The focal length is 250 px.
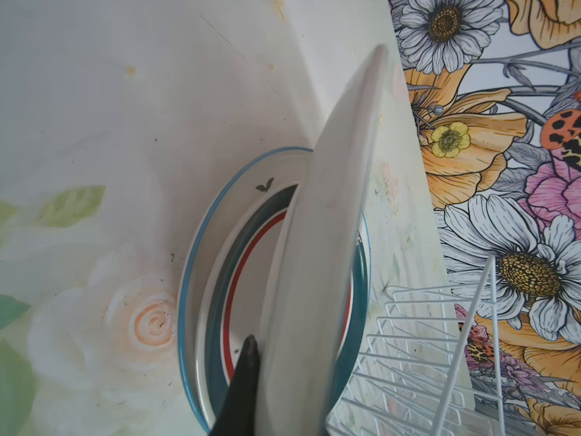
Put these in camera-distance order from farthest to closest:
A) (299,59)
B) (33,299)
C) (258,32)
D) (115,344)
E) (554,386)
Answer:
(554,386) → (299,59) → (258,32) → (115,344) → (33,299)

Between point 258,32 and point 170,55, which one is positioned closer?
point 170,55

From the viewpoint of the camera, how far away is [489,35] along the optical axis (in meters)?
0.357

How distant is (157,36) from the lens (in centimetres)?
14.5

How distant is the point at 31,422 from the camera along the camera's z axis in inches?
4.36

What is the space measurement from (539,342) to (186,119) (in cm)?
80.5

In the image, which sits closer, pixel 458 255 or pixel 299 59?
pixel 299 59

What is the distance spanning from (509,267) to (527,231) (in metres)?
0.088

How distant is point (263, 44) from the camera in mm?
206

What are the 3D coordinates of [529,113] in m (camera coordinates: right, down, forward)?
(0.337, -0.140, 0.382)

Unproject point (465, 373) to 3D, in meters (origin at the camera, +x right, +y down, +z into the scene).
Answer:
(0.461, 0.385, 0.724)

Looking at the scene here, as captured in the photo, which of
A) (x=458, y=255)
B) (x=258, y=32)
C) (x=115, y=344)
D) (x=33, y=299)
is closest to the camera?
(x=33, y=299)

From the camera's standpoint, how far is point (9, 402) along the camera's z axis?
10.5 centimetres

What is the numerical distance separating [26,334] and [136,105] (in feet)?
0.398

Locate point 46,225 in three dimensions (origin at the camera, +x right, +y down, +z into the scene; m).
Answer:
(-0.119, 0.003, 0.112)

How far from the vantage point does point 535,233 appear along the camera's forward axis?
0.471 m

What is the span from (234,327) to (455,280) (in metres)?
0.639

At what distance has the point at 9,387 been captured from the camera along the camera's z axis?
0.105 meters

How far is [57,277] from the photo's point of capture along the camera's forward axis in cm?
11.5

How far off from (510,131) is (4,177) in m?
0.562

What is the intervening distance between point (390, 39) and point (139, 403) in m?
0.483

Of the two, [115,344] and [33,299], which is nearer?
[33,299]

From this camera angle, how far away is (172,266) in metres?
0.155
